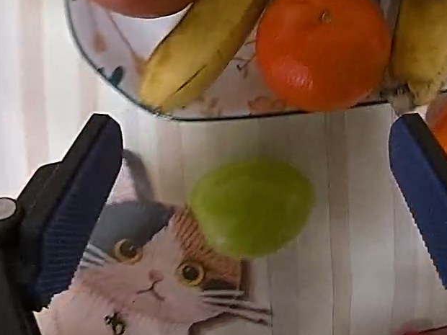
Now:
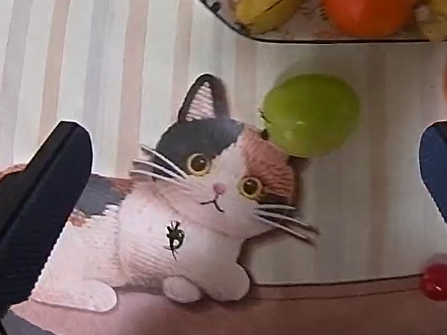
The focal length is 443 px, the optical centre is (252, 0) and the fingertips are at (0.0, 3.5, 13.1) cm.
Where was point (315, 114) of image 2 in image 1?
[258, 212]
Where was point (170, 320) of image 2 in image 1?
out of view
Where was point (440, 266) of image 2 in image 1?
out of view
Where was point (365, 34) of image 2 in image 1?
[319, 107]
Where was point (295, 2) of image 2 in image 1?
[222, 63]
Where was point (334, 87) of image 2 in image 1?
[279, 179]
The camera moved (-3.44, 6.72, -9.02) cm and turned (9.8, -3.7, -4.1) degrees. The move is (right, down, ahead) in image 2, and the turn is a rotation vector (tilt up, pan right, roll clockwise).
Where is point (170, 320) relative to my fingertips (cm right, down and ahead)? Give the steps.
Match in image 1: out of view, so can't triangulate
Estimated depth ≈ 25.0 cm
Right of the camera ≈ -5.8 cm
Down from the camera ≈ 22.7 cm
Offset = (right, down, depth) - fingertips = (-5.8, 22.7, 25.0) - (0.0, 3.5, 13.1) = (-5.8, 19.2, 11.9) cm
Between the fingers? no
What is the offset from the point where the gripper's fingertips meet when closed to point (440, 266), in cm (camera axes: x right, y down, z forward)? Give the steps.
Match in image 1: out of view, so can't triangulate
Estimated depth ≈ 25.5 cm
Right of the camera ≈ 13.5 cm
Down from the camera ≈ 19.1 cm
Offset = (right, down, depth) - fingertips = (13.5, 19.1, 25.5) - (0.0, 3.5, 13.1) = (13.5, 15.6, 12.4) cm
Between the fingers? no
